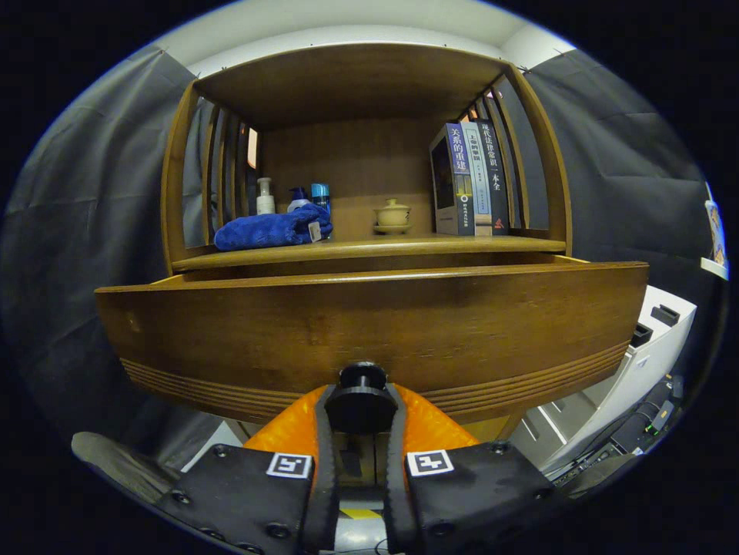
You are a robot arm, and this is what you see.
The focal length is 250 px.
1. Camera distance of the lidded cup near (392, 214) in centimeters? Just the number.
53.9
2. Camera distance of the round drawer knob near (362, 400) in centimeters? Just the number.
10.9
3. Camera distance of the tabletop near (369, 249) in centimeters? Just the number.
28.9
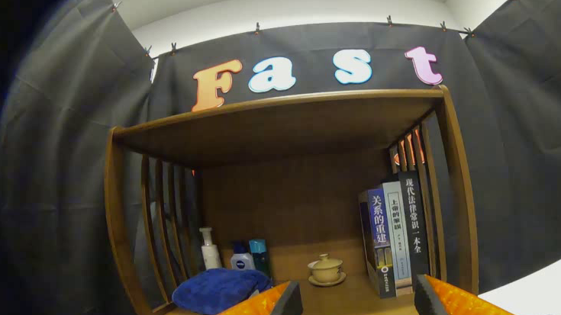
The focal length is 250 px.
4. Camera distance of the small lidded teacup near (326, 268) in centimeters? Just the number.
52.9
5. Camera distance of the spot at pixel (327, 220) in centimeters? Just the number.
66.6
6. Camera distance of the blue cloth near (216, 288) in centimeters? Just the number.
44.6
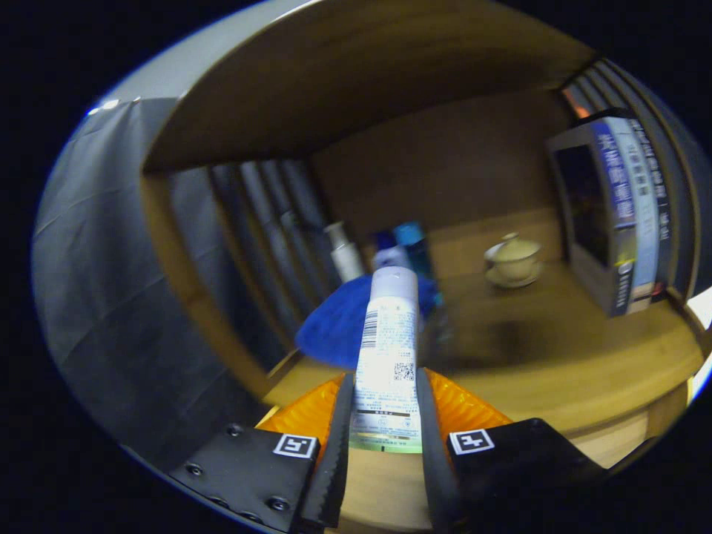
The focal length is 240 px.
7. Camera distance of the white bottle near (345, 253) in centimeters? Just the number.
48.4
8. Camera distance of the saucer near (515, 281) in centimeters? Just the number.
32.5
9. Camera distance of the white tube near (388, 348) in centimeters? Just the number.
14.8
